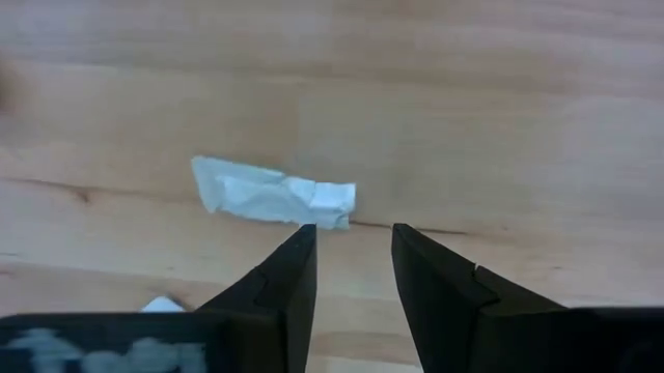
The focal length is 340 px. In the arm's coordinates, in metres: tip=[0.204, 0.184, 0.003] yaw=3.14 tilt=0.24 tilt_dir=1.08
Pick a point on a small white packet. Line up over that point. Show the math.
Small white packet: at (272, 194)
Where the gripper would land: (363, 213)
Offset right in the picture ≈ -0.032 m
Offset up in the picture ≈ 0.007 m
Picture right, in the arm's axes = (cos(yaw), sin(yaw)) = (cos(3.14), sin(3.14)) = (-1.000, 0.002)
Picture up, in the arm's axes = (-sin(yaw), cos(yaw)) = (-0.002, -1.000)
Move = offset right · picture right + offset up · picture up = -0.032 · (-1.000, 0.002) + 0.007 · (-0.002, -1.000) = (0.032, -0.007) m
Target = tip + move = (0.204, 0.184) + (0.032, -0.007) = (0.236, 0.177) m
Distance to move = √(0.032² + (-0.007)²) = 0.033 m
Lined up before the move (within 0.02 m)? 0.033 ≥ 0.02, so no
